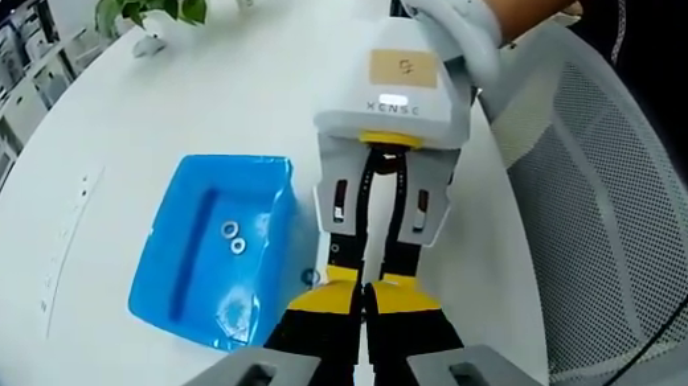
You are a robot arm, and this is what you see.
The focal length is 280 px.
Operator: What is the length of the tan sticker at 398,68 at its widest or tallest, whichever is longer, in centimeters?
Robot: approximately 2.4cm
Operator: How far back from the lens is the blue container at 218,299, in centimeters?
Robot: approximately 20.0cm
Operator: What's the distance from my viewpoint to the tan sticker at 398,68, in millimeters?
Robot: approximately 99mm
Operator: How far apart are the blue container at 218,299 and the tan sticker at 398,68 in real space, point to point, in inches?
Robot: approximately 9.2in
